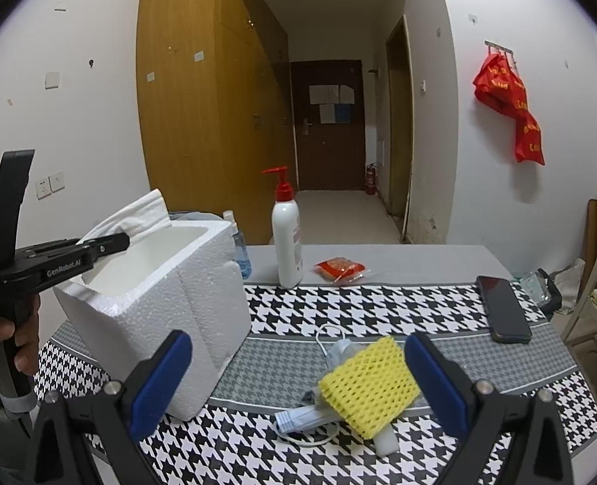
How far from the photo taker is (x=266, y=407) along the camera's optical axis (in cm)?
23.5

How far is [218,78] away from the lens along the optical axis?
1208mm

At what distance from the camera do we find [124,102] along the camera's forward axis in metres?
1.139

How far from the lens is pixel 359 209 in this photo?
10.247 ft

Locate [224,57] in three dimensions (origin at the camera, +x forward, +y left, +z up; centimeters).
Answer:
(122.9, 44.9, 114.8)

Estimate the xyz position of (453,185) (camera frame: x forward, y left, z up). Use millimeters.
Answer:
(1179, -831, 319)

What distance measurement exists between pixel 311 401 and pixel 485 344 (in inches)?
10.15

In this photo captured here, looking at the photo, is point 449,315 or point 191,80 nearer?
point 449,315

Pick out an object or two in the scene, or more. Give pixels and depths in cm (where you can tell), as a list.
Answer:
- foam box [180, 291]: 20.6 cm
- white cloth [138, 221]: 22.9 cm
- small blue bottle [240, 254]
- houndstooth tablecloth [380, 304]: 38.0 cm
- yellow foam net [368, 386]
- red snack packet [341, 269]: 44.0 cm

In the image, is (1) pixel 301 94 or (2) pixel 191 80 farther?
(1) pixel 301 94

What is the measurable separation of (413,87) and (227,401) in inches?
86.22

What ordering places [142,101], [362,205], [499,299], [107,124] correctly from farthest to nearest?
1. [362,205]
2. [142,101]
3. [107,124]
4. [499,299]

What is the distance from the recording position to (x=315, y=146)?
145.48 inches

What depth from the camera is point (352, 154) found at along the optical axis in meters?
3.665

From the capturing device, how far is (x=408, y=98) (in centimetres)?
217.7

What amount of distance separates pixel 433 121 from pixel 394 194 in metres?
1.444

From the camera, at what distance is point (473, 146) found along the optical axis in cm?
103.5

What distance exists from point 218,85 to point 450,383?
1587 mm
